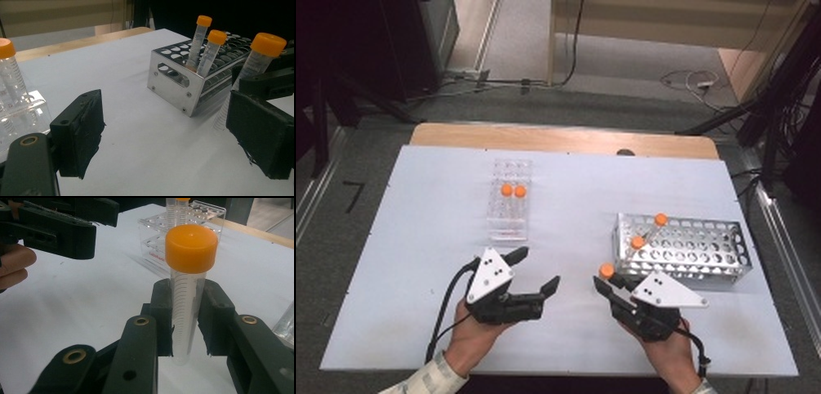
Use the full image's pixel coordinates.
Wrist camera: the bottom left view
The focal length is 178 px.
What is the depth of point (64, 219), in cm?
10.4
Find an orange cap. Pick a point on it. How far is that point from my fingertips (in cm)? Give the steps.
Where the fingertips would meet: at (186, 309), depth ~ 11.2 cm
Orange cap: at (191, 248), depth ~ 5.8 cm
Ahead = object depth - fingertip depth = 5.8 - 11.2 = -5.4 cm
Right of the fingertips ~ -0.3 cm
Down from the fingertips ~ -2.4 cm
Total distance = sqrt(ahead**2 + right**2 + down**2) = sqrt((-5.4)**2 + (-0.3)**2 + (-2.4)**2) = 5.9 cm
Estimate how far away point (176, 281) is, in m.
0.073
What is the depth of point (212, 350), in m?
0.085
